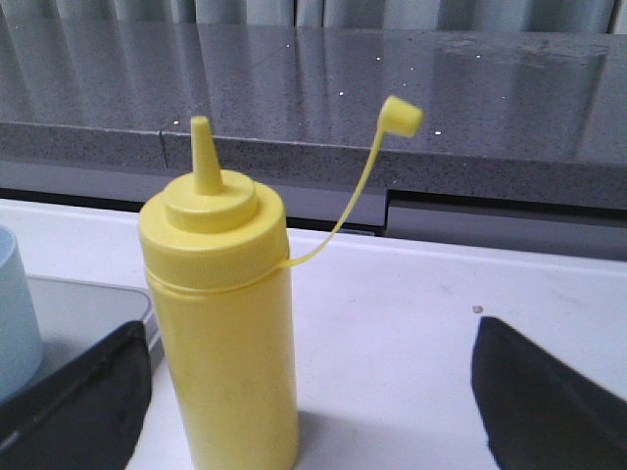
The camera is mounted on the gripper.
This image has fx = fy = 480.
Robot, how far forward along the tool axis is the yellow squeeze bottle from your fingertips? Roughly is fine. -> 8 cm
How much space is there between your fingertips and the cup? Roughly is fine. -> 23 cm
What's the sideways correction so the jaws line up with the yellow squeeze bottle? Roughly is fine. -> left by 4 cm
